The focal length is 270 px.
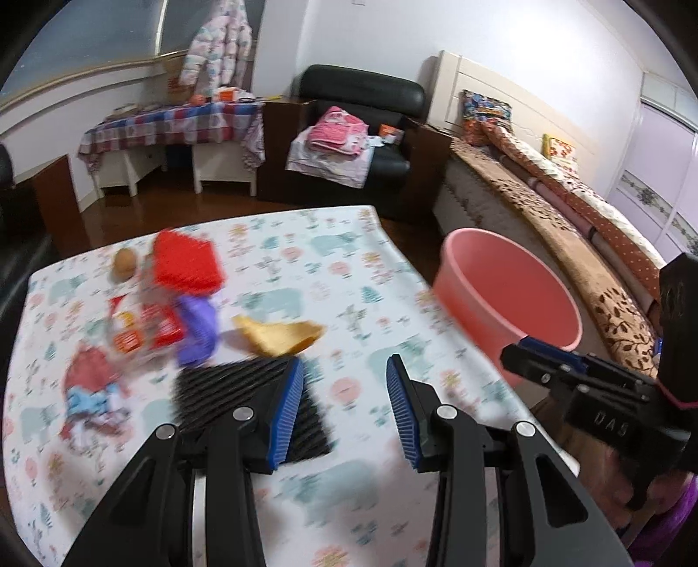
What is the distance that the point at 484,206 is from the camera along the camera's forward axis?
88.9 centimetres

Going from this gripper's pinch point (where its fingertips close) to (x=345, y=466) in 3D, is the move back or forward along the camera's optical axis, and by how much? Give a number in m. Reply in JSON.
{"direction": "forward", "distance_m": 0.026}

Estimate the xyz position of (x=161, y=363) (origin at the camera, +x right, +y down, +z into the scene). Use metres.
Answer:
(-0.152, 0.055, 0.177)

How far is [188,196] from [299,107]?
0.834 meters

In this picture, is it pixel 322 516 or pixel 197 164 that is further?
pixel 197 164

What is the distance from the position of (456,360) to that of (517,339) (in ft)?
0.211

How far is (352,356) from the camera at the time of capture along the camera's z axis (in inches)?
8.76

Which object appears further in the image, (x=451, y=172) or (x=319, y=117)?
(x=319, y=117)

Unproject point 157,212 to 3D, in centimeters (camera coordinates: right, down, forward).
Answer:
(-104.8, -46.4, 117.0)

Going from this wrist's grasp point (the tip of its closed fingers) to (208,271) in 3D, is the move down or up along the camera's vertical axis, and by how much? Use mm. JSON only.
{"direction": "up", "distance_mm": 55}

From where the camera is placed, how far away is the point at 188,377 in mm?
164

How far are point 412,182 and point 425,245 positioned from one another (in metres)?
0.329

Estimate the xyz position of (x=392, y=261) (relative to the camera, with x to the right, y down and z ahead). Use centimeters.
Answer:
(5.5, -4.2, 31.5)

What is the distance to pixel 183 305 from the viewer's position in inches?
7.32

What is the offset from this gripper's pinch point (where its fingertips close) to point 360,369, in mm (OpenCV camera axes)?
(12, 25, 85)

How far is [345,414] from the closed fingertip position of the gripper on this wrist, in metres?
0.075

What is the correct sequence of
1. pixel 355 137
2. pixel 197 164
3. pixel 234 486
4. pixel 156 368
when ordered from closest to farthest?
pixel 234 486
pixel 156 368
pixel 355 137
pixel 197 164

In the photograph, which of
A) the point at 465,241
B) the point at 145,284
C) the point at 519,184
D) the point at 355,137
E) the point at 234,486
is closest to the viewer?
the point at 234,486

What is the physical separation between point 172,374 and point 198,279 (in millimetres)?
80

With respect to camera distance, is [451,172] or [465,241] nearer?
[465,241]

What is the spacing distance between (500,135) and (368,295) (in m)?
1.429

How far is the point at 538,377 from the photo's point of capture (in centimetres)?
13.0

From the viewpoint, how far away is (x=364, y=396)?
0.198 meters

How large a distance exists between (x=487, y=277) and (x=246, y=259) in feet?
1.197

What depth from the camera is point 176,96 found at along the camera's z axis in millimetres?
1051

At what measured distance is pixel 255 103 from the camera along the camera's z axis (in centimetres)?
101.1

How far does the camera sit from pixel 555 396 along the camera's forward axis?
0.113m
